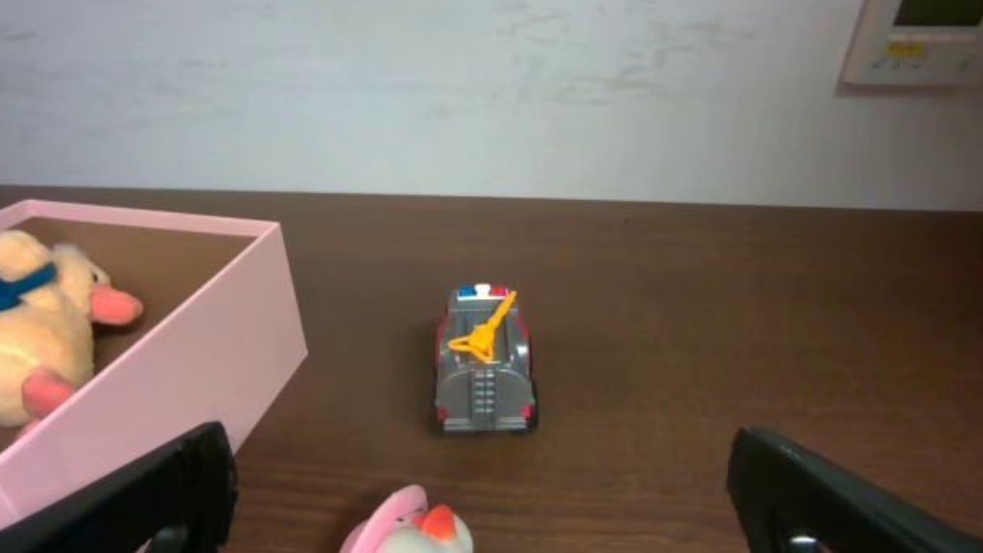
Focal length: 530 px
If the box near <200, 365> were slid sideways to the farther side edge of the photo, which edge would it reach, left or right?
right
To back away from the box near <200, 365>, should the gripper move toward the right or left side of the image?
right
